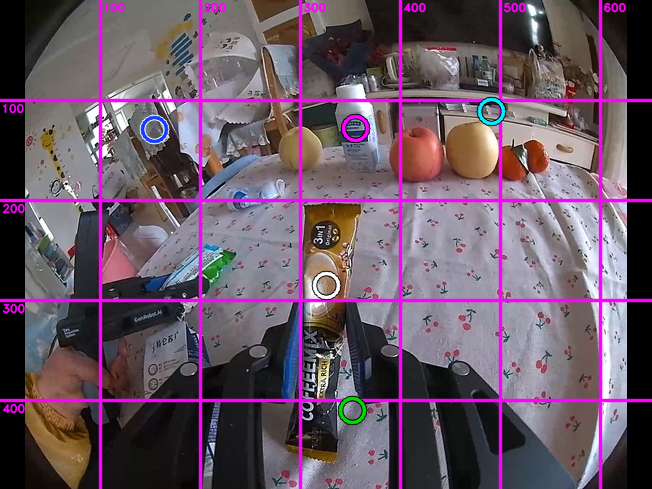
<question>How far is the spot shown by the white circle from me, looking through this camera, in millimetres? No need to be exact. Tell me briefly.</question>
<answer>The depth is 108 mm.</answer>
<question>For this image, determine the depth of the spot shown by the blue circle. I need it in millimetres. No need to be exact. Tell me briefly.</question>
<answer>That's 958 mm.</answer>
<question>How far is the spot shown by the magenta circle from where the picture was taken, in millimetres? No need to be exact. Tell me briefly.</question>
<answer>292 mm from the camera.</answer>
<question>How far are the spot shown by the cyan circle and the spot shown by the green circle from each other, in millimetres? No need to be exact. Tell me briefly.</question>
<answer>I get 1421 mm.</answer>
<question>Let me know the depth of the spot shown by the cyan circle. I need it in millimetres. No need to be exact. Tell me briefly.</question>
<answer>I'd estimate 862 mm.</answer>
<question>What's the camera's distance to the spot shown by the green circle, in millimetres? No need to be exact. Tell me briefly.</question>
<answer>I'd say 117 mm.</answer>
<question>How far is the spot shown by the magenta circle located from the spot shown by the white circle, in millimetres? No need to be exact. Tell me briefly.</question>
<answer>approx 261 mm</answer>
